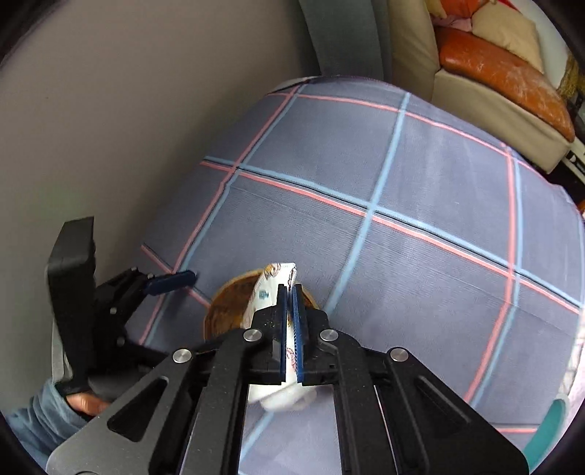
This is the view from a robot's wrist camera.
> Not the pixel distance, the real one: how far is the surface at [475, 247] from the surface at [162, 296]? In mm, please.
Straight line: 341 millimeters.
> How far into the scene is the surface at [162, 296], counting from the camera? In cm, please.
It's 23.3 centimeters away.
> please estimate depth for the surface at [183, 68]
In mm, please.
Somewhere near 286 millimeters.
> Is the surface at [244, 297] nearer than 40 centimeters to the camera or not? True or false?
True
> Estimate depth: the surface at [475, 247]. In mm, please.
Roughly 157 millimeters.
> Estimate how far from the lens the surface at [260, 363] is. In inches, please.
Maybe 2.7 inches.
